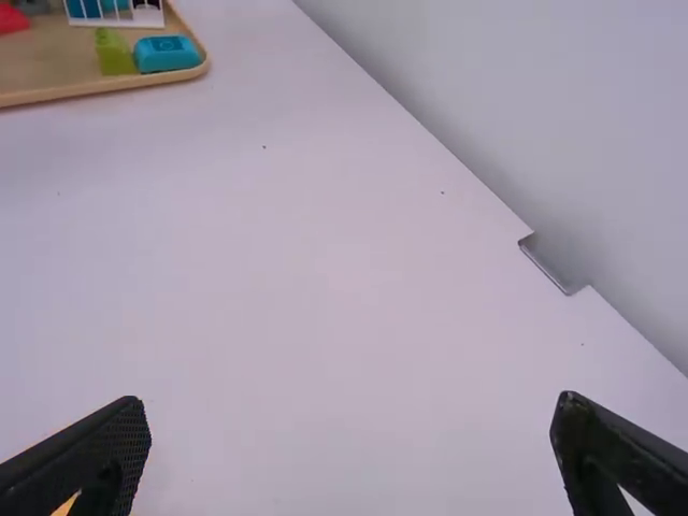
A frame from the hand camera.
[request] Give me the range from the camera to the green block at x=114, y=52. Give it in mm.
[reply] 403 millimetres
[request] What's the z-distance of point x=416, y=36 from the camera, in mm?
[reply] 470 millimetres
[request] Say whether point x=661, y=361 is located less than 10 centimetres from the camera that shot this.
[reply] no
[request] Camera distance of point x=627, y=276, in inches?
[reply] 14 inches
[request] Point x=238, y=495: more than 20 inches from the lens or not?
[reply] no
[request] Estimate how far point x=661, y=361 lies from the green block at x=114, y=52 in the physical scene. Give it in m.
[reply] 0.56 metres
